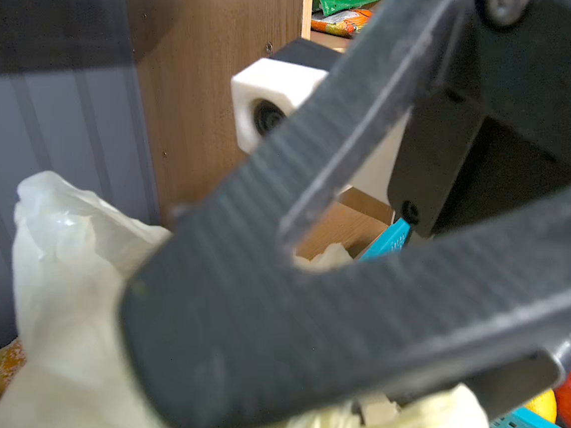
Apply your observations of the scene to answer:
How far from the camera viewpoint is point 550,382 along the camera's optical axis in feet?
0.231

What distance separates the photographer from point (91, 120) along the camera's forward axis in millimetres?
441

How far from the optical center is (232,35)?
1.105 ft

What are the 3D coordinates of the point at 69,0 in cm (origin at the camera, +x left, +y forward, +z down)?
(21.4, 39.0, -20.2)

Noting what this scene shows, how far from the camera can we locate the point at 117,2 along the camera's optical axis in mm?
425

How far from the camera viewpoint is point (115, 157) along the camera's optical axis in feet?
1.568

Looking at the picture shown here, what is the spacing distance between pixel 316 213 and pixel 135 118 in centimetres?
49.3

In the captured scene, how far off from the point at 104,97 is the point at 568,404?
61.8 cm

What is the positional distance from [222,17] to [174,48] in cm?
8.8

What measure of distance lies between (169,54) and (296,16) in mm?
187

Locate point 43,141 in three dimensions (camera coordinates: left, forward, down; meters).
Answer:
(0.252, 0.407, -0.071)

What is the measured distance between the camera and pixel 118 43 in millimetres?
439

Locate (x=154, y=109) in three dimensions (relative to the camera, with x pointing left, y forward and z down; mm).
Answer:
(162, 469, -124)

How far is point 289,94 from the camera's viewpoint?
0.118 m

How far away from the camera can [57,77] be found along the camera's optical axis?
400mm

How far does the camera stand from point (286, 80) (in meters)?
0.121
